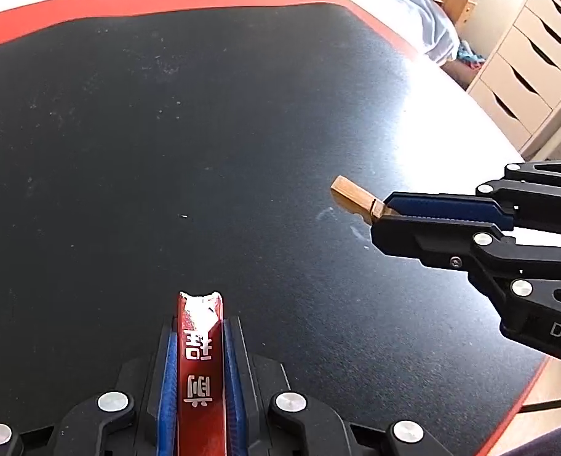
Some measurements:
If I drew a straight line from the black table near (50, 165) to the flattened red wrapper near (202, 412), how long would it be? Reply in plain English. Going straight from the black table near (50, 165) to the flattened red wrapper near (202, 412) covers 0.169 m.
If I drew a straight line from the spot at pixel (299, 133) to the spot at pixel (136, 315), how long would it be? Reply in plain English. Going straight from the spot at pixel (299, 133) to the spot at pixel (136, 315) covers 0.170 m.
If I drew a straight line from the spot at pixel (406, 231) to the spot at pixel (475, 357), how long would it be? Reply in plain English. Going straight from the spot at pixel (406, 231) to the spot at pixel (475, 357) covers 0.126 m.
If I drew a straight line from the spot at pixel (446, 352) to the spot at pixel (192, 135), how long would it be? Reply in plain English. Going straight from the spot at pixel (446, 352) to the spot at pixel (192, 135) covers 0.210 m.
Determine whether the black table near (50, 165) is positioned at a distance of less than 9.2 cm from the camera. no
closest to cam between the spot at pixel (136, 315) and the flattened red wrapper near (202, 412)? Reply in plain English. Weighing the spot at pixel (136, 315) against the flattened red wrapper near (202, 412) for camera distance, the nearer is the flattened red wrapper near (202, 412).
